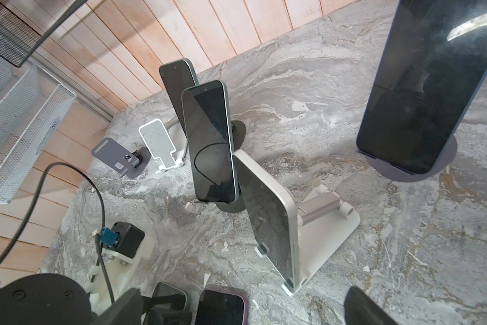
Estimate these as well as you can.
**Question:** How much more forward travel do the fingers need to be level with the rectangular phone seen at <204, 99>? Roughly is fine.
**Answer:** 0.23 meters

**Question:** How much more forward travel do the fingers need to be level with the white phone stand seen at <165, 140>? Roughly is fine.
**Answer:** 0.36 meters

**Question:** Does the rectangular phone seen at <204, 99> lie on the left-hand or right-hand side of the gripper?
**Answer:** left

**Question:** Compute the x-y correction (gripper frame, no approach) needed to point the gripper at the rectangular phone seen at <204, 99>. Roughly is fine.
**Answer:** left: 0.05 meters / up: 0.04 meters

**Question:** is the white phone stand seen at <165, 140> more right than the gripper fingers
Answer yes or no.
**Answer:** no

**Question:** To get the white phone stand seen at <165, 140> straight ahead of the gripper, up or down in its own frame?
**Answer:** down

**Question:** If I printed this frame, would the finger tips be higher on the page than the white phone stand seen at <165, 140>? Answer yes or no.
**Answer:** no

